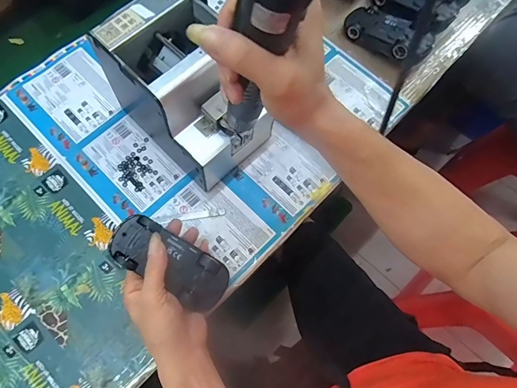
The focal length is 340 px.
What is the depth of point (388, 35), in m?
0.504
